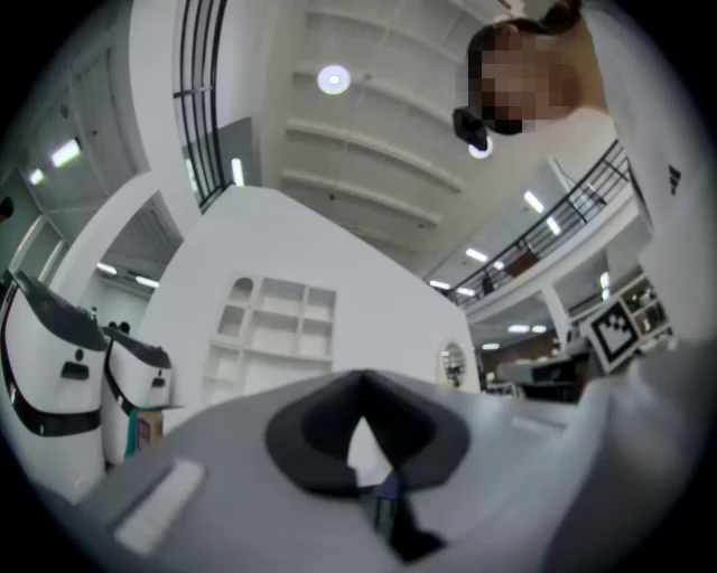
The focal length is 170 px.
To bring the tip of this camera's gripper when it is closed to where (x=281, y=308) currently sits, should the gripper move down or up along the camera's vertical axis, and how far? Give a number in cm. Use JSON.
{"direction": "down", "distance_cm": 15.0}

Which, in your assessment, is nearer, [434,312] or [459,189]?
[434,312]

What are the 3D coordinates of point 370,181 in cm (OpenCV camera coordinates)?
(31.6, -322.9, 466.1)

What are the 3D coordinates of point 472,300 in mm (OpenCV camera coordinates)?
(3634, 439, 4861)

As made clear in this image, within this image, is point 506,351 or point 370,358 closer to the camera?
point 370,358

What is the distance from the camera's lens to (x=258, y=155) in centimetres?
267.4

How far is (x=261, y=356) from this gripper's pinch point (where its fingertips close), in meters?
1.512

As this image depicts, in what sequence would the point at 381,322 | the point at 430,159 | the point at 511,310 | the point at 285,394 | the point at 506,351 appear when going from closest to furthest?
the point at 285,394, the point at 381,322, the point at 511,310, the point at 430,159, the point at 506,351

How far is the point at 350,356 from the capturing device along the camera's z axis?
1.476m

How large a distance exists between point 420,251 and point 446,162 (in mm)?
3498

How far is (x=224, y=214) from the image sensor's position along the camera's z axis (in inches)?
69.52

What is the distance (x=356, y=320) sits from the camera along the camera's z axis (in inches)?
66.23

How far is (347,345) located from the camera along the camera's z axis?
1521mm

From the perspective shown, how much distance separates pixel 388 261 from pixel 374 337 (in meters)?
1.111

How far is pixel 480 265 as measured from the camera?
250.60 inches

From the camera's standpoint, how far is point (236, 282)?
124.8cm

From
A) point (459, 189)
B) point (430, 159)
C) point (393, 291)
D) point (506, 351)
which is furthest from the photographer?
point (506, 351)

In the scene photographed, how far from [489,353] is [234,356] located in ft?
26.611

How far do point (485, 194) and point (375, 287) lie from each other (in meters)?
5.174

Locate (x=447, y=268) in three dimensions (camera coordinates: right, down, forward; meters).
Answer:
(3.630, -0.788, 6.498)

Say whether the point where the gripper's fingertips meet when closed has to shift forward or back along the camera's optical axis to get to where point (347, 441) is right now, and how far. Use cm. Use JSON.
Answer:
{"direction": "back", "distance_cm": 2.1}

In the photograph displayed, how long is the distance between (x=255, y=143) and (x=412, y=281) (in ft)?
13.207

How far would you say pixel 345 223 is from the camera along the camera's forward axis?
5725 millimetres

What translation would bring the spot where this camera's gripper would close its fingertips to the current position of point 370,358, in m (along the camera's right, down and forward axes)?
(0.091, 0.633, 1.421)

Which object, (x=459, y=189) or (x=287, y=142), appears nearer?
(x=287, y=142)

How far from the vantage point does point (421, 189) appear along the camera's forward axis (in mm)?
4803

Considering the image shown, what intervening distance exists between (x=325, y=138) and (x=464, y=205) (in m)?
4.791
